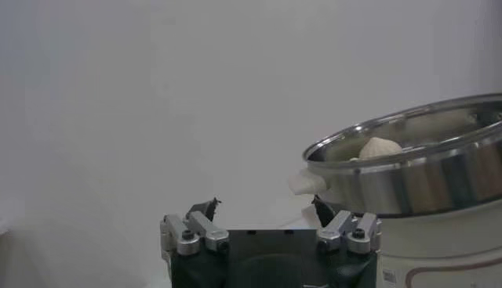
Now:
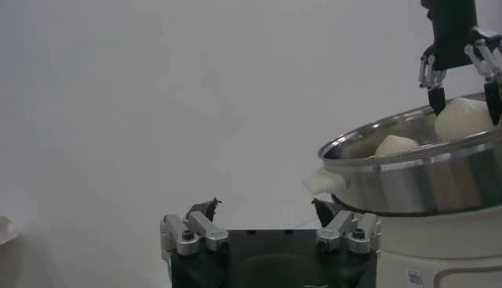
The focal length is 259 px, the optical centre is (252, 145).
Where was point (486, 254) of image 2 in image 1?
[456, 254]
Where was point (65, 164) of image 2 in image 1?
[56, 161]
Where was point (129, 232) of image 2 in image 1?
[119, 229]
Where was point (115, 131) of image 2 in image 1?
[106, 128]
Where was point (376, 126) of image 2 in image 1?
[359, 128]
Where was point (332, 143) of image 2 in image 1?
[317, 145]
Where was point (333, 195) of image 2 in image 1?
[316, 195]
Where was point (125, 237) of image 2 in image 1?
[116, 234]
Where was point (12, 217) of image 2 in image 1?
[1, 214]
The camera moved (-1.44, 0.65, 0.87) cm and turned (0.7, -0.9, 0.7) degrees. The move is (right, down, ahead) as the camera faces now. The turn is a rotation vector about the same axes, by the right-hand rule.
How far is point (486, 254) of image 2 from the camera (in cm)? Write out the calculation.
Match in image 1: (456, 254)
Lens distortion: small
Corrected for the turn = (456, 254) rotated by (-0.7, 0.9, -0.7) degrees = (465, 257)
Parallax in x = 465 − 486 = -21 px
Pixels from centre = 465 − 252 = 213 px
Depth = (focal length × move right − pixels from centre × move ahead) / parallax = (259 × (-1.44) − 213 × 0.87) / (-21) = (-372.96 − 185.31) / (-21) = -558.27 / (-21) = 26.6 cm
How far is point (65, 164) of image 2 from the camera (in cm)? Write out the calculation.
Match in image 1: (56, 161)
Lens distortion: small
Corrected for the turn = (56, 161) rotated by (-0.7, 0.9, -0.7) degrees = (62, 166)
Parallax in x = 62 − 65 = -3 px, too small to triangulate
Estimated depth ≈ 60.0 cm
